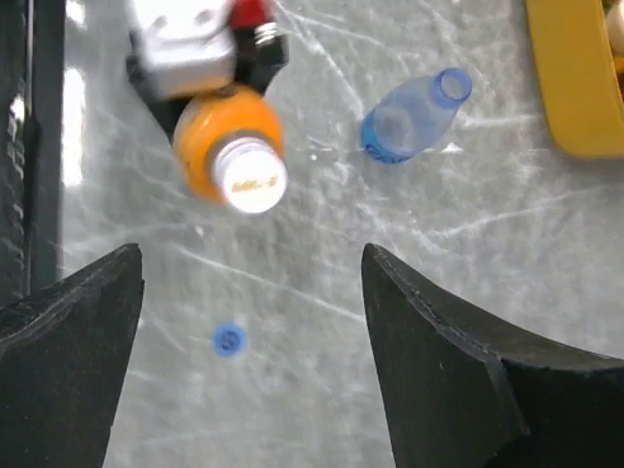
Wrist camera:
In the camera view, does sliding the white cap near (249,175) toward the bottle near (409,121) mean moving it left or right? right
If I tell a helper to swap the bottle near (409,121) with the small round blue plastic cap near (228,338), in which direction would they carry the small round blue plastic cap near (228,338) across the image, right or left? right
If you slide a sheet of paper down over the printed photo from its top edge, which of the white cap near (249,175) or the small round blue plastic cap near (228,338) gets hidden first? the white cap
If this photo were flipped upside down, would the small round blue plastic cap near (228,338) appear above the bottle near (409,121)? yes
